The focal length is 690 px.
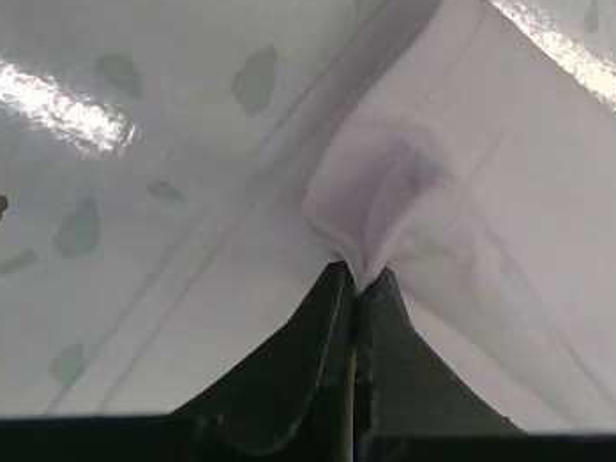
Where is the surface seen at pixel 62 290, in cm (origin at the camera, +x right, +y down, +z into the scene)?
(-6.0, 1.4, 18.2)

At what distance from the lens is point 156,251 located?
180 mm

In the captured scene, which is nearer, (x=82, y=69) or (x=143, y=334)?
(x=82, y=69)

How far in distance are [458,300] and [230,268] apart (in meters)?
0.061

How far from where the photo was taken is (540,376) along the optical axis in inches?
7.83

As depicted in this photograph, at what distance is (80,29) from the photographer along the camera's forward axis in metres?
0.158

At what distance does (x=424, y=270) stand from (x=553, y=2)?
7.6cm

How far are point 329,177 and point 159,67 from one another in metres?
0.047

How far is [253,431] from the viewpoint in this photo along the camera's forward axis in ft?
0.231

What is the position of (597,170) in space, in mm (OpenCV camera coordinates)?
(77, -16, 176)

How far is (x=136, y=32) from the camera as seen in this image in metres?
0.159

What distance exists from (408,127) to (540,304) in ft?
0.212

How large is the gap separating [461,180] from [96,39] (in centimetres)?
9.3

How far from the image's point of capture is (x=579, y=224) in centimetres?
18.1

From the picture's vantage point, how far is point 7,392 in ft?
0.632

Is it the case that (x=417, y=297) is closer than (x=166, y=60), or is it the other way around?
(x=166, y=60)

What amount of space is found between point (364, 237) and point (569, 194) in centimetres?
5.7

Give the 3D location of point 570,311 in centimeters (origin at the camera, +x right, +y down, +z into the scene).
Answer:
(7.5, 2.3, 19.1)

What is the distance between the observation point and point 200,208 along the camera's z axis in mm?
176

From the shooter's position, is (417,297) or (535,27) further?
(417,297)

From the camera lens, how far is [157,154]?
0.170 meters
